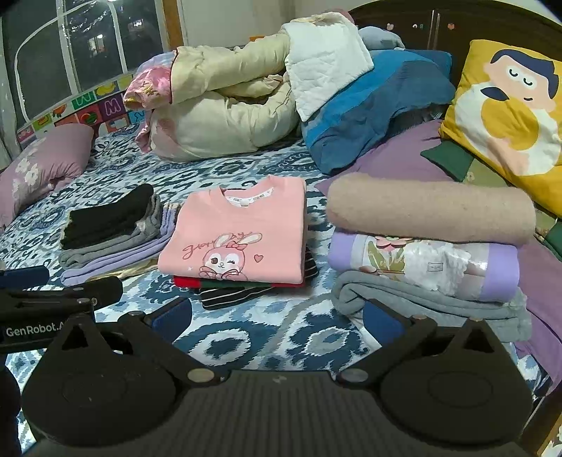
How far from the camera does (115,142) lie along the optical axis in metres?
1.272

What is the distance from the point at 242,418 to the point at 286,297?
0.326 meters

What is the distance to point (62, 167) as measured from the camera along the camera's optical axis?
880 millimetres

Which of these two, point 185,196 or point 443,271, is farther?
point 185,196

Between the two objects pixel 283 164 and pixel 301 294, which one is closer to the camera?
pixel 301 294

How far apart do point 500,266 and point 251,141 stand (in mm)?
660

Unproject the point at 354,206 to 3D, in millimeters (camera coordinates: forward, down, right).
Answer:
(251, -33, 75)

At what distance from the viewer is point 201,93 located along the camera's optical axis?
0.582 meters

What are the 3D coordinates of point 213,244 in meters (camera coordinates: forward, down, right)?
(0.327, 0.006, -0.083)

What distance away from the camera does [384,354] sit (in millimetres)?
65

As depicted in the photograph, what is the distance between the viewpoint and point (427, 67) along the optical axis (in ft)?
1.404

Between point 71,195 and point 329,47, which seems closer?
point 329,47

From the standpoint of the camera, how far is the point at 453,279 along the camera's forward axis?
19.9cm

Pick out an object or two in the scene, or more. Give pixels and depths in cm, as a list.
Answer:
- pink sweatshirt (239, 232): 33.5 cm

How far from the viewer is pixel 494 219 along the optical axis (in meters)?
0.176

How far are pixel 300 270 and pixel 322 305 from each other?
8.6 cm

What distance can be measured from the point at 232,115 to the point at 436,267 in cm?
61.0

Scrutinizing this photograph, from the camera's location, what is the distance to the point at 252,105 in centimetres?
65.0
